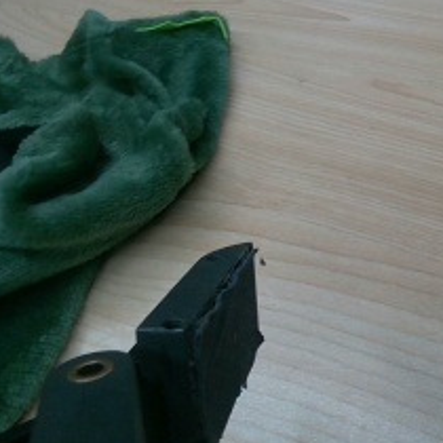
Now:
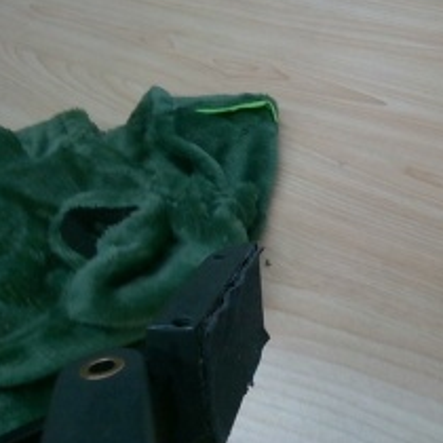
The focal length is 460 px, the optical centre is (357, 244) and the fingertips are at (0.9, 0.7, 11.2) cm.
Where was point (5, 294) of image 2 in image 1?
out of view
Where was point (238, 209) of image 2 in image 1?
[177, 119]
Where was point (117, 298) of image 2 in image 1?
[33, 214]
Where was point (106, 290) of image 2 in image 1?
[20, 206]
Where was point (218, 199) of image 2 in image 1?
[156, 112]
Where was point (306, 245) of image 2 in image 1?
[263, 164]
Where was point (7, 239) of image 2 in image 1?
out of view
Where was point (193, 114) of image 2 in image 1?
[131, 34]
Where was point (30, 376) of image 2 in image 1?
out of view
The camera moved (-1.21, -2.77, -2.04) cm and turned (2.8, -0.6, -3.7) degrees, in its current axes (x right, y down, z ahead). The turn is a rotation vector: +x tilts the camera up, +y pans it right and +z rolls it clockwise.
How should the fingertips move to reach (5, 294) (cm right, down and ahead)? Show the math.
Match in image 1: out of view, so can't triangulate
Estimated depth ≈ 17.7 cm
Right of the camera ≈ -13.7 cm
Down from the camera ≈ 2.0 cm
From the fingertips = (right, down, depth) - fingertips = (-13.7, 2.0, 17.7) - (0.9, 0.7, 11.2) = (-14.6, 1.3, 6.5) cm
Would closing now pinch that exact spot? no
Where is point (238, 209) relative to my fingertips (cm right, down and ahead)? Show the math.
Match in image 1: (177, 119)
Lens distortion: small
Corrected for the turn = (177, 119) rotated by (-2.8, 0.6, 3.7) degrees = (192, 132)
Disparity in y = 132 - 209 = -77 px
Pixels from centre = 132 - 244 = -112 px
Depth = (focal length · move down - pixels from centre · move ahead) / disparity = (460 · (-2.77) - (-112) · (-2.04)) / (-77) = (-1274.2 - 228.48) / (-77) = -1502.68 / (-77) = 19.5 cm
Right of the camera = (x - centre x) · depth / focal length = (238 - 357) · 19.5 / 460 = -5.0 cm
Down from the camera = (y - centre y) · depth / focal length = (209 - 244) · 19.5 / 460 = -1.5 cm
From the fingertips = (right, down, depth) - fingertips = (-5.0, -1.5, 19.5) - (0.9, 0.7, 11.2) = (-5.9, -2.2, 8.3) cm
Would closing now pinch that exact spot? no
